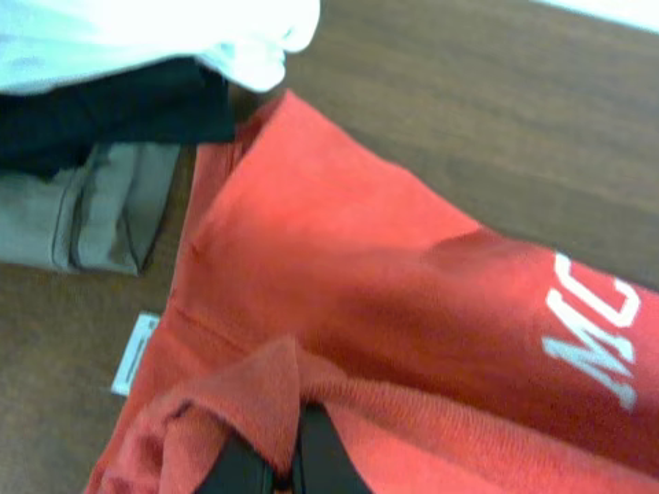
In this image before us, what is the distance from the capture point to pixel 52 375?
0.573 ft

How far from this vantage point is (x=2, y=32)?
15.2 centimetres

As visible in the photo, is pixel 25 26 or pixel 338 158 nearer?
pixel 25 26

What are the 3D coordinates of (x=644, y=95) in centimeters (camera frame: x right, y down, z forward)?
(19.8, -9.6, 29.8)

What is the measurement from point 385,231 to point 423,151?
0.203 ft

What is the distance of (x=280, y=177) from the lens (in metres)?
0.217

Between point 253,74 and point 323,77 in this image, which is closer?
point 253,74

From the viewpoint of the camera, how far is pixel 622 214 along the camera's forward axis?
0.841 feet

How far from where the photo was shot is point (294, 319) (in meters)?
0.194

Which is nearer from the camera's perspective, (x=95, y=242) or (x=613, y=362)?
(x=95, y=242)

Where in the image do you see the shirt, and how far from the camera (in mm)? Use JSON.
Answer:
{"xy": [398, 302], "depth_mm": 200}

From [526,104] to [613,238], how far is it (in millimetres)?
92

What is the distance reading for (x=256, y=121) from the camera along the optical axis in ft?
0.766

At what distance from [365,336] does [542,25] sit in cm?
25.5

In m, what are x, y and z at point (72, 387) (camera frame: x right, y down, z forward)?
(-0.107, 0.058, 0.174)

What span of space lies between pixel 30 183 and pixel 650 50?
0.382 meters

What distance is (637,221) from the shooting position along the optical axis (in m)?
0.256

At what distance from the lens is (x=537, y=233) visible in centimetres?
24.2
